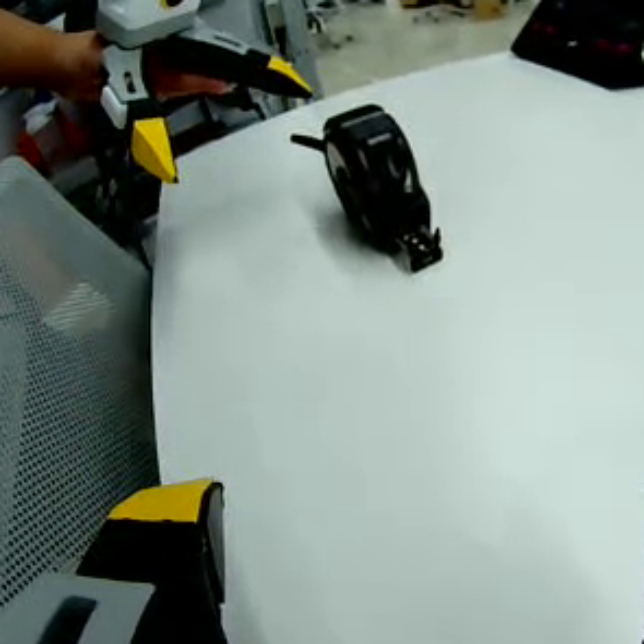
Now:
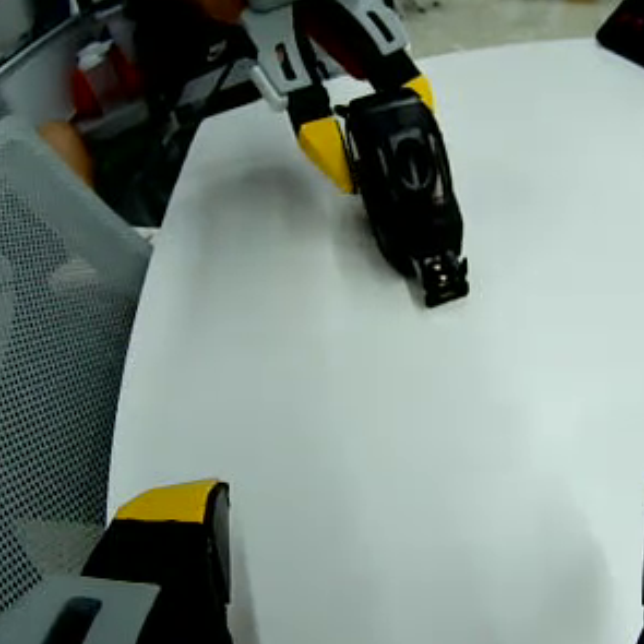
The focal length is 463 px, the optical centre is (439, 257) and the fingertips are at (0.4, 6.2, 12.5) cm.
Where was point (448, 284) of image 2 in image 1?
[427, 251]
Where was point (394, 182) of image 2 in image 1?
[376, 174]
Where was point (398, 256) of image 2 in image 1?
[381, 237]
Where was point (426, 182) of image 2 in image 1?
[401, 173]
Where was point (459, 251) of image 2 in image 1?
[430, 226]
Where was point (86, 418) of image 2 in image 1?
[115, 428]
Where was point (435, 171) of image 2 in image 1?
[405, 165]
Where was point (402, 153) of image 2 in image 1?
[380, 152]
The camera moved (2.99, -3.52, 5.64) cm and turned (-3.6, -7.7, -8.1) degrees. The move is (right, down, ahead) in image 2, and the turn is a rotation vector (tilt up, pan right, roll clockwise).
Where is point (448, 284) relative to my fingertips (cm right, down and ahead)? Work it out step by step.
In image 1: (427, 251)
Lens distortion: small
With the camera's turn undone = (427, 251) rotated by (3.6, 7.7, 8.1) degrees = (492, 225)
Disparity in y = 225 - 284 = -59 px
Pixels from centre = 225 - 257 = -32 px
Depth = (focal length * move down - pixels from centre * move ahead) / disparity = (463 * (-3.52) - (-32) * 5.64) / (-59) = (-1629.76 - (-180.48)) / (-59) = -1449.28 / (-59) = 24.6 cm
Right of the camera = (x - centre x) * depth / focal length = (448 - 439) * 24.6 / 463 = 0.5 cm
Down from the camera = (y - centre y) * depth / focal length = (284 - 257) * 24.6 / 463 = 1.4 cm
Offset = (right, down, depth) - fingertips = (0.5, 1.4, 24.6) - (0.4, 6.2, 12.5) = (0.1, -4.8, 12.1) cm
Between the fingers? no
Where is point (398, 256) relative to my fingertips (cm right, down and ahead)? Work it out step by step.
In image 1: (381, 237)
Lens distortion: small
With the camera's turn undone = (381, 237) rotated by (3.6, 7.7, 8.1) degrees = (449, 204)
Disparity in y = 204 - 256 = -52 px
Pixels from centre = 204 - 257 = -53 px
Depth = (focal length * move down - pixels from centre * move ahead) / disparity = (463 * (-3.52) - (-53) * 5.64) / (-52) = (-1629.76 - (-298.92)) / (-52) = -1330.84 / (-52) = 25.6 cm
Right of the camera = (x - centre x) * depth / focal length = (398 - 439) * 25.6 / 463 = -2.3 cm
Down from the camera = (y - centre y) * depth / focal length = (256 - 257) * 25.6 / 463 = -0.1 cm
Offset = (right, down, depth) - fingertips = (-2.3, -0.1, 25.6) - (0.4, 6.2, 12.5) = (-2.7, -6.3, 13.1) cm
Between the fingers? no
